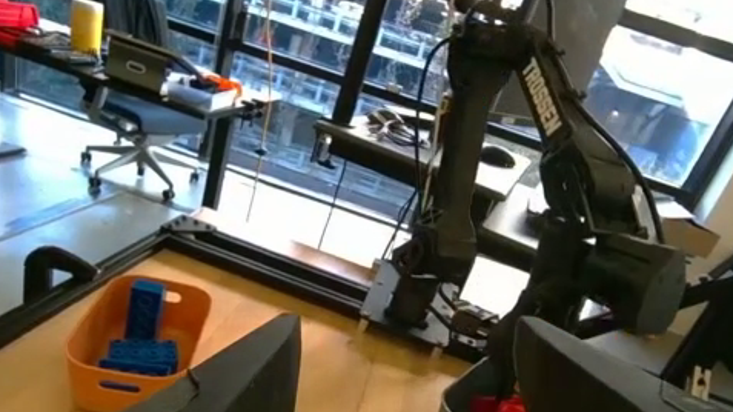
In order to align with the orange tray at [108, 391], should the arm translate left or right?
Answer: left
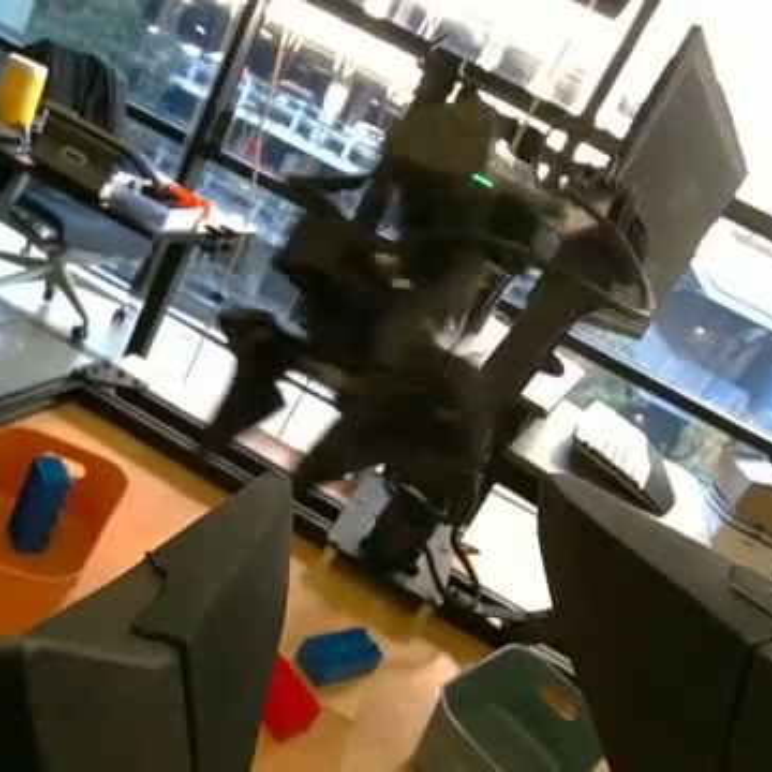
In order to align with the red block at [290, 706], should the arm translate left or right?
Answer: left
